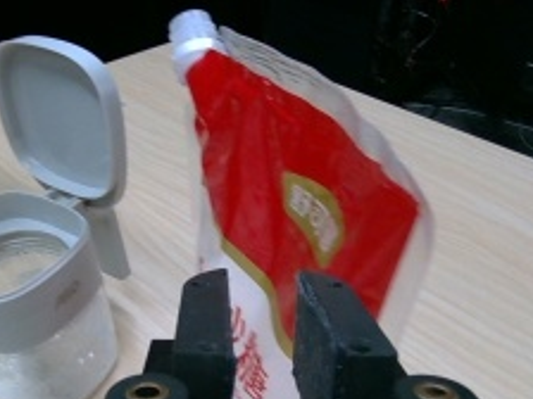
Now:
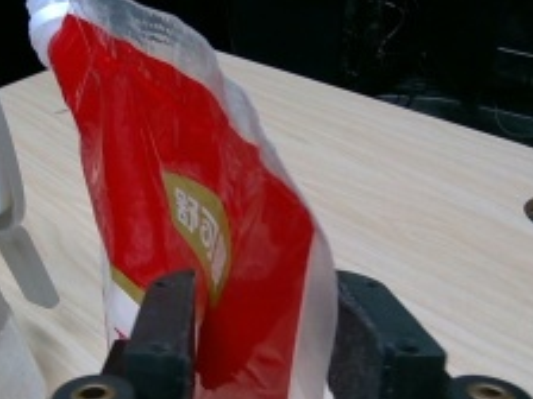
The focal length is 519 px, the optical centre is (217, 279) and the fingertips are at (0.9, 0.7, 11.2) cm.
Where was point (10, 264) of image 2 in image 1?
[95, 238]
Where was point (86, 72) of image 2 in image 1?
[222, 95]
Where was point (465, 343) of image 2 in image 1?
[481, 334]
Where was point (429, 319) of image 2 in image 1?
[451, 312]
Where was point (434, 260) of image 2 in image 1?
[457, 261]
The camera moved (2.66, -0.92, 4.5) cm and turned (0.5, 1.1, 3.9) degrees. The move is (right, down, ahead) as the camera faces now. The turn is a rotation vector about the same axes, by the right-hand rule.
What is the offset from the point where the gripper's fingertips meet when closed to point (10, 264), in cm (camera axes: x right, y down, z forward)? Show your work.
Match in image 1: (95, 238)
Lens distortion: small
Corrected for the turn = (95, 238) rotated by (-0.5, -1.1, -3.9) degrees = (82, 251)
Disparity in x = 82 - 10 = 72 px
Pixels from centre = 82 - 217 = -135 px
Depth = (focal length × move right - pixels from centre × move ahead) / disparity = (519 × 2.66 - (-135) × 4.5) / 72 = (1380.54 - (-607.5)) / 72 = 1988.04 / 72 = 27.6 cm
Right of the camera = (x - centre x) × depth / focal length = (10 - 217) × 27.6 / 519 = -11.0 cm
Down from the camera = (y - centre y) × depth / focal length = (264 - 279) × 27.6 / 519 = -0.8 cm
From the fingertips = (right, down, depth) - fingertips = (-11.0, -0.8, 27.6) - (0.9, 0.7, 11.2) = (-11.9, -1.5, 16.4) cm
Between the fingers? no
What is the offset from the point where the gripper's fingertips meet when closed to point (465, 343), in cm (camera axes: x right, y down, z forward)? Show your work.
Match in image 1: (481, 334)
Lens distortion: small
Corrected for the turn = (481, 334) rotated by (-0.5, -1.1, -3.9) degrees = (472, 320)
Disparity in y = 320 - 343 = -23 px
Pixels from centre = 320 - 279 = 41 px
Depth = (focal length × move down - pixels from centre × move ahead) / disparity = (519 × (-0.92) - 41 × 4.5) / (-23) = (-477.48 - 184.5) / (-23) = -661.98 / (-23) = 28.8 cm
Right of the camera = (x - centre x) × depth / focal length = (465 - 217) × 28.8 / 519 = 13.8 cm
Down from the camera = (y - centre y) × depth / focal length = (343 - 279) × 28.8 / 519 = 3.6 cm
From the fingertips = (right, down, depth) - fingertips = (13.8, 3.6, 28.8) - (0.9, 0.7, 11.2) = (12.9, 2.9, 17.6) cm
Between the fingers? no
